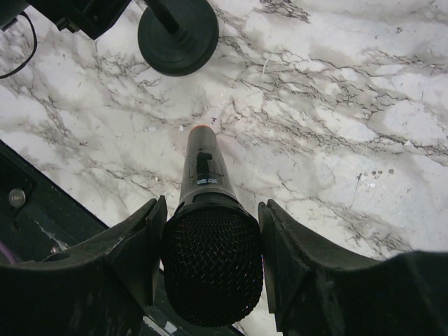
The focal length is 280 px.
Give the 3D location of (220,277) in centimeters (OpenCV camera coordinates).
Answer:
(-0.2, 4.4, 11.2)

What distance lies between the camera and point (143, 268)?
0.344ft

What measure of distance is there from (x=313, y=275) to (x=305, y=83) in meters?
0.32

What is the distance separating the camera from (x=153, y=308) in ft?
1.24

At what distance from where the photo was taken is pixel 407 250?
1.037ft

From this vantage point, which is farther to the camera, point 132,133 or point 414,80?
point 132,133

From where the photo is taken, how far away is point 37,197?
41.8cm

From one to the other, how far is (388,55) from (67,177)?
463mm

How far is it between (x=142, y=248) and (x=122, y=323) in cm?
2.7

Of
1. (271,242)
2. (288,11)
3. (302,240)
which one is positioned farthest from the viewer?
(288,11)

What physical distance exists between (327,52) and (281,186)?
6.89 inches

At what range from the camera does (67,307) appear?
2.30 inches

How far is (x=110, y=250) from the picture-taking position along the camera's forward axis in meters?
0.08

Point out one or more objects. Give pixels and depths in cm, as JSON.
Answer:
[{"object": "black microphone", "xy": [203, 169], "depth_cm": 19.6}]

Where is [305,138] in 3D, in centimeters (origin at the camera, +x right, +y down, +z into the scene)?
(9.8, -3.9, 34.0)

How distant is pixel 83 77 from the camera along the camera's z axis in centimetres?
40.3

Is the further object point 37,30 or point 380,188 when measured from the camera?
point 37,30

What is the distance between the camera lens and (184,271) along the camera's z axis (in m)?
0.11
